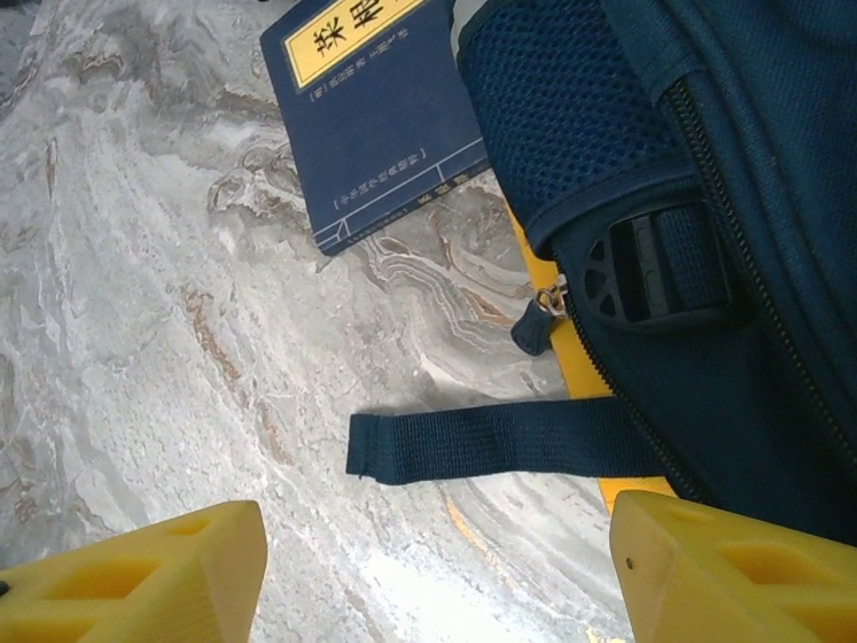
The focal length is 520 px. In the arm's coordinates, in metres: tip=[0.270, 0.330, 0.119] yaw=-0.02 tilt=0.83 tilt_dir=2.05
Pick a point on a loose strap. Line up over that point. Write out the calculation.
Loose strap: at (496, 440)
Spot straight below the gripper: (571, 490)
Gap right in the picture: about -0.024 m
Gap up in the picture: about 0.018 m
Picture right, in the arm's axes = (cos(yaw), sin(yaw)) = (cos(-0.02), sin(-0.02)) = (1.000, -0.020)
Picture up, in the arm's axes = (-sin(yaw), cos(yaw)) = (0.020, 1.000)
Move = gap right * picture right + gap up * picture up = -0.024 * (1.000, -0.020) + 0.018 * (0.020, 1.000) = (-0.024, 0.018) m
Goal = tip + move = (0.270, 0.330) + (-0.024, 0.018) = (0.246, 0.348) m
Length of the move = sqrt((-0.024)^2 + 0.018^2) = 0.030 m
Lined up before moving (within 0.02 m)? 0.030 >= 0.02, so no
